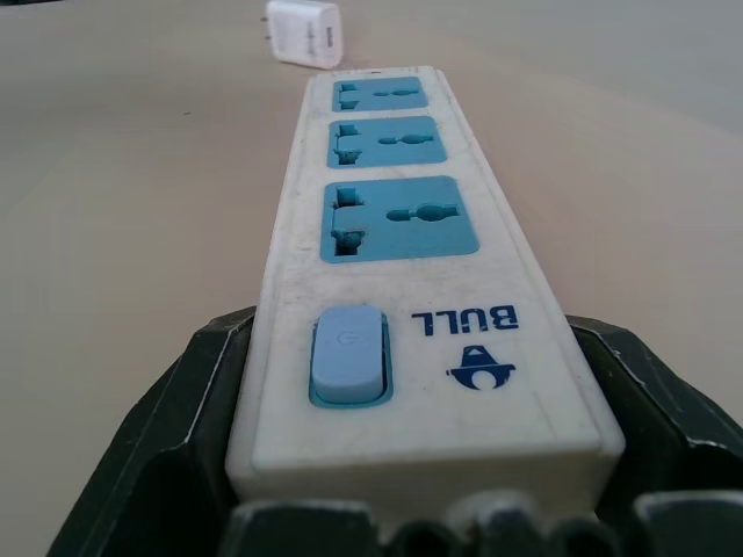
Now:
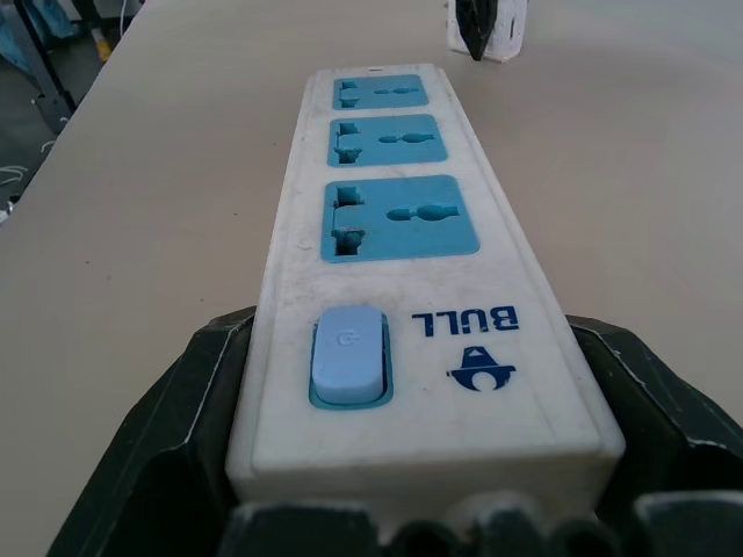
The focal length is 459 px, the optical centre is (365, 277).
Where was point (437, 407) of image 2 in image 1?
moved
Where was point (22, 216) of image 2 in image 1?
out of view
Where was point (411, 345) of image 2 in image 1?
moved
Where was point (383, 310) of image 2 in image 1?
moved
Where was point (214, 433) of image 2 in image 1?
on the gripper
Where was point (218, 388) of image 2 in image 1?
on the gripper
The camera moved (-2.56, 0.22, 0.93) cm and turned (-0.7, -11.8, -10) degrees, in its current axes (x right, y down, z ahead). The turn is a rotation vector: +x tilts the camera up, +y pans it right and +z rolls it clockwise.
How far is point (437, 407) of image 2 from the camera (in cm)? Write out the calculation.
Match in image 1: it moved, so can't triangulate
Estimated depth: about 6.5 cm
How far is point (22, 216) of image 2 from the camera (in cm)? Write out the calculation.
Match in image 1: out of view, so can't triangulate
Estimated depth: about 18.6 cm
